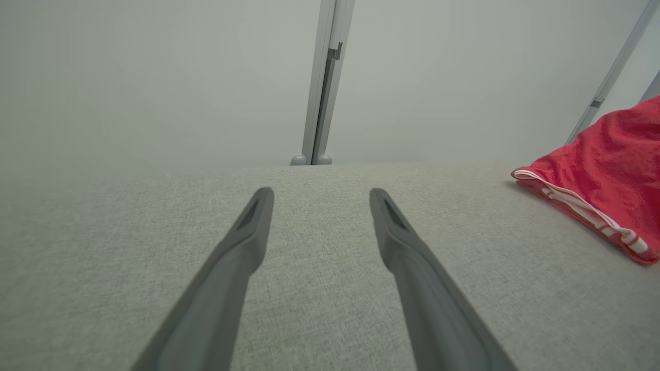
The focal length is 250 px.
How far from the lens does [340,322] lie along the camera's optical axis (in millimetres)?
140

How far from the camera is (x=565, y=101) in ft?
2.98

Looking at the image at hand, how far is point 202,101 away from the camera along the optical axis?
19.08 inches

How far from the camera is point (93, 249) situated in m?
0.16

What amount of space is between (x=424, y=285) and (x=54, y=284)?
0.19 meters

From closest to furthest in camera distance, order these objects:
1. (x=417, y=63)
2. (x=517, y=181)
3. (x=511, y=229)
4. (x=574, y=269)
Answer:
(x=574, y=269) → (x=511, y=229) → (x=517, y=181) → (x=417, y=63)

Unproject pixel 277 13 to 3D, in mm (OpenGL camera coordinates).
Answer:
(-95, 300, -455)

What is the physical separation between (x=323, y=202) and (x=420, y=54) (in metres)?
0.53

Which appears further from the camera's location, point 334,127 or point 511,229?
point 334,127

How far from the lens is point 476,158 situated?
0.88m

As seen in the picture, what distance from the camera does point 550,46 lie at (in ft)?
2.42

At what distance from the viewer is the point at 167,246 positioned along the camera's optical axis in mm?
167

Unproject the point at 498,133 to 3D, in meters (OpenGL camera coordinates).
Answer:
(0.581, 0.153, -0.857)

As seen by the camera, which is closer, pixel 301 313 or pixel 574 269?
pixel 301 313

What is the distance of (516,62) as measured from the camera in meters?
0.72

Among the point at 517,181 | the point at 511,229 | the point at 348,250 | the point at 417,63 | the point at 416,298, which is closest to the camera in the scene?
the point at 416,298

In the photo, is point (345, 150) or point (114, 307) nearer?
point (114, 307)

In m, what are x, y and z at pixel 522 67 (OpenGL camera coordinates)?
(0.580, 0.331, -0.740)

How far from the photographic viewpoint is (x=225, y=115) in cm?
51.1

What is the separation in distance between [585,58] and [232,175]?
1.21 meters

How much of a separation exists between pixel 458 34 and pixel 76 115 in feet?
2.68

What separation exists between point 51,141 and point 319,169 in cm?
50.6

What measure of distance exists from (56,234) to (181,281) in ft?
0.34
